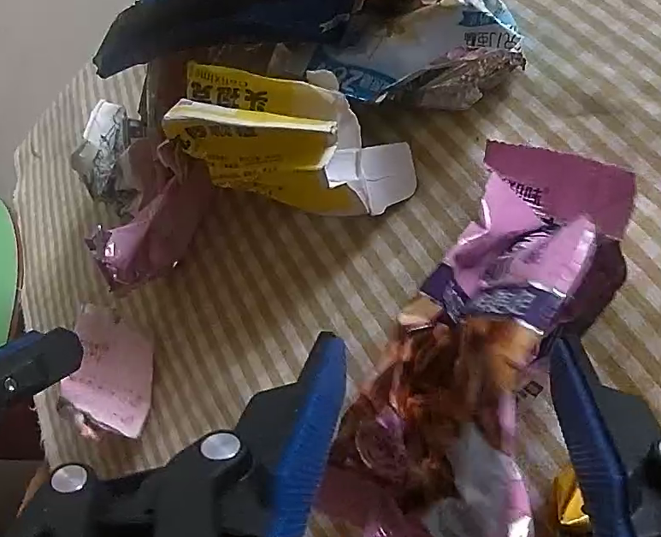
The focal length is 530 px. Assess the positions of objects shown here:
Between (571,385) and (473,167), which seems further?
(473,167)

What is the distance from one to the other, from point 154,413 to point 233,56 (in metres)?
0.17

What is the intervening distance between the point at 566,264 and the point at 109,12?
666mm

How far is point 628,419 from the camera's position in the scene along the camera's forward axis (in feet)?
0.26

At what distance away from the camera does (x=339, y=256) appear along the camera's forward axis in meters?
0.21

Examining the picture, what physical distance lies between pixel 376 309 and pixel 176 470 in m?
0.13

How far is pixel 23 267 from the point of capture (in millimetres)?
356

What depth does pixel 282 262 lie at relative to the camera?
22.5 centimetres

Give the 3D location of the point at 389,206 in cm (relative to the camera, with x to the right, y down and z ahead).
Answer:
(2.3, -2.4, 20.5)

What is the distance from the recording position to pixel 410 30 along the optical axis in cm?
18.6

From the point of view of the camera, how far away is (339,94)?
187mm

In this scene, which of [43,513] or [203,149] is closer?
[43,513]

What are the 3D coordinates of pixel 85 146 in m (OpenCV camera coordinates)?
(-0.139, -0.063, 0.265)

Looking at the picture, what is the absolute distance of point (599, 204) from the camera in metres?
0.12

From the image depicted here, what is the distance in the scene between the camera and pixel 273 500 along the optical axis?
76 mm

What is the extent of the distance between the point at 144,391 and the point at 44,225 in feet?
0.62

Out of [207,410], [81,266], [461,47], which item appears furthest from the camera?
[81,266]

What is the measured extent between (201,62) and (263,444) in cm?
15.9

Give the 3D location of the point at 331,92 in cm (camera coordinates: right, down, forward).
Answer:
(-0.1, -6.3, 18.3)

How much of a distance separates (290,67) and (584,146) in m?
0.11

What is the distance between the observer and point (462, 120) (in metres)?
0.20

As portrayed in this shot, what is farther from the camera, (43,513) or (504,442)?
(504,442)

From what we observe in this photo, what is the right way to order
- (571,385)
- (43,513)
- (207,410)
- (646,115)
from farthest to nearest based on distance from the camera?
(207,410)
(646,115)
(571,385)
(43,513)
